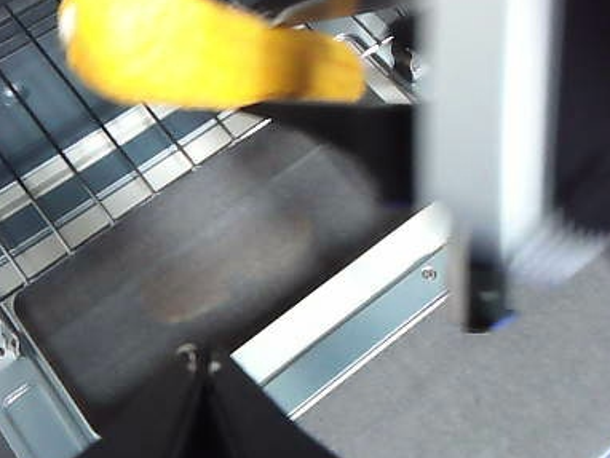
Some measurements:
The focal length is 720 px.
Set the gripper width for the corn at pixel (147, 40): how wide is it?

1.2 in.

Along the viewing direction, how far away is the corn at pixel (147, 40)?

7.3 in.

